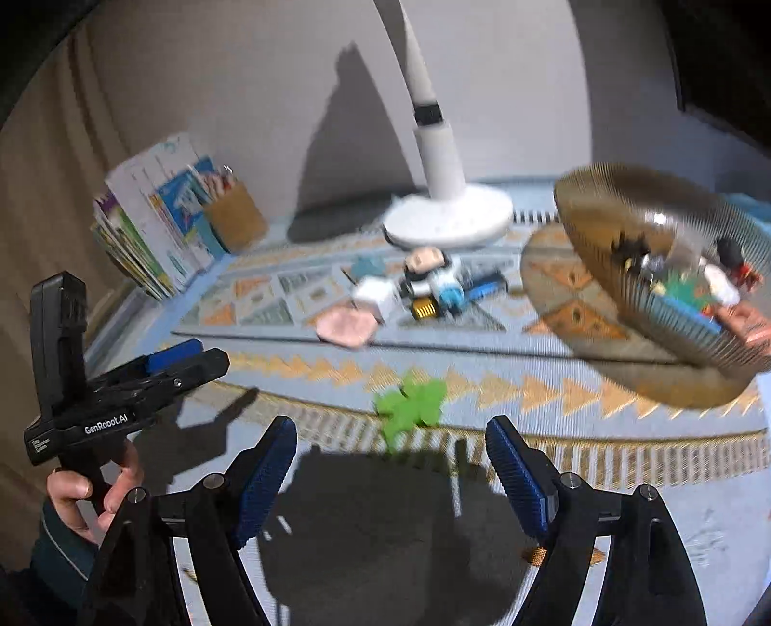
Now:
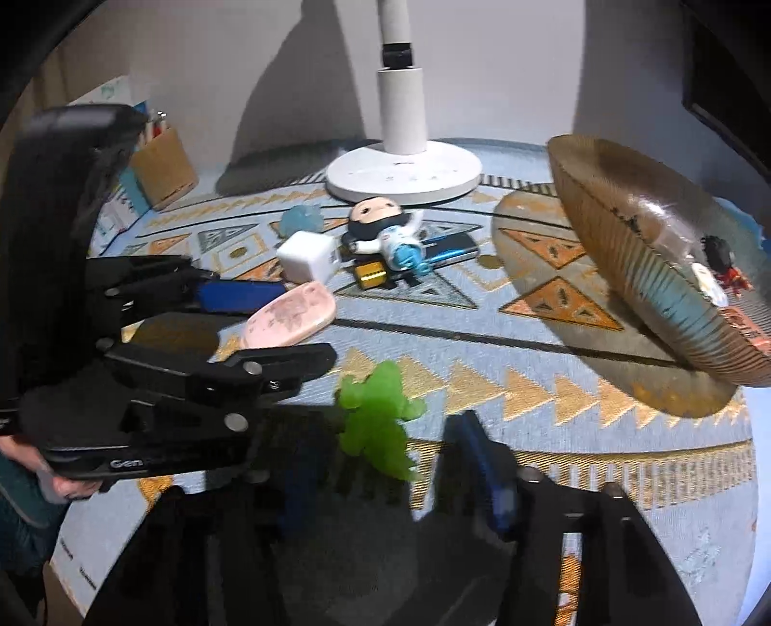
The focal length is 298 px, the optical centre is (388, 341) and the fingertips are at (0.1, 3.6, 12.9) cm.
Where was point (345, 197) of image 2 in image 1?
[400, 243]
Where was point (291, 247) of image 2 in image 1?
[362, 290]
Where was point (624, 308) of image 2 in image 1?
[632, 319]
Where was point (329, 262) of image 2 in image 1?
[392, 302]
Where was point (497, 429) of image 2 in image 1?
[515, 419]
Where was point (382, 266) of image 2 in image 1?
[433, 303]
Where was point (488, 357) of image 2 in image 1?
[512, 367]
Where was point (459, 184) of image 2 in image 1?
[494, 225]
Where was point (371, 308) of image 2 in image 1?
[424, 335]
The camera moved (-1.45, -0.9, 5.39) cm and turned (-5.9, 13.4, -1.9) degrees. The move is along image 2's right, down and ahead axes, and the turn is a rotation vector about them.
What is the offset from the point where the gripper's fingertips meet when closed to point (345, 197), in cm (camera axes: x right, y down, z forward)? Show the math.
Same point in image 1: (400, 243)
Lens distortion: too large to triangulate
Estimated depth ≈ 24.1 cm
Right of the camera ≈ -3.8 cm
Down from the camera ≈ -12.8 cm
From the fingertips = (right, down, depth) − fingertips = (-3.8, -12.8, 24.1) − (0.1, 3.6, 12.9) = (-3.9, -16.4, 11.2) cm
If I closed now, would that point be between the fingertips? no
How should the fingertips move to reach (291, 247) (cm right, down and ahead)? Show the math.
Same point in image 1: (362, 290)
Lens distortion: small
Corrected for the turn = (362, 290) rotated by (5.9, -13.4, 1.9) degrees = (290, 252)
Disparity in y = 252 − 247 = 5 px, too small to triangulate
Estimated depth ≈ 16.8 cm
Right of the camera ≈ -5.9 cm
Down from the camera ≈ -5.7 cm
From the fingertips = (right, down, depth) − fingertips = (-5.9, -5.7, 16.8) − (0.1, 3.6, 12.9) = (-6.0, -9.3, 3.9) cm
If I closed now, would that point be between the fingertips? no
